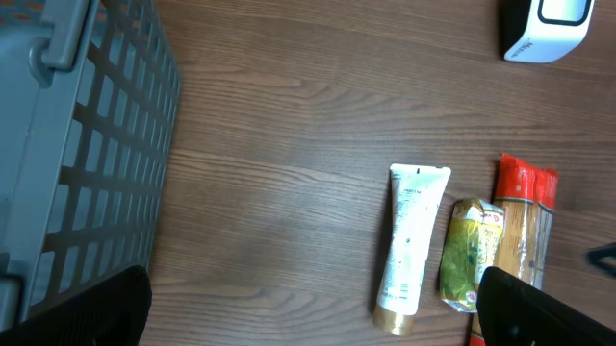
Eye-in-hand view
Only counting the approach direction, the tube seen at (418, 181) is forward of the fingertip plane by 0.282 meters.
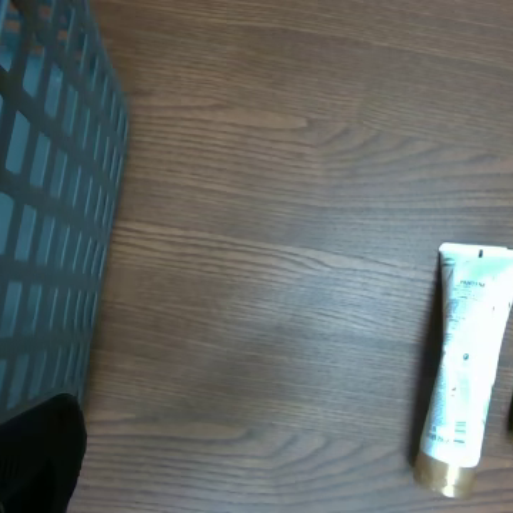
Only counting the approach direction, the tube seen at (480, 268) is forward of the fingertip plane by 0.282 meters.
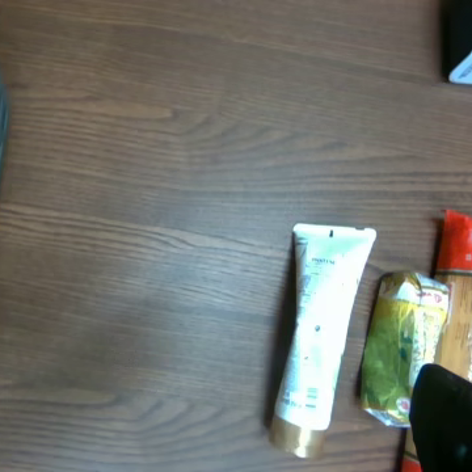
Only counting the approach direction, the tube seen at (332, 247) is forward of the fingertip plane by 0.282 meters.
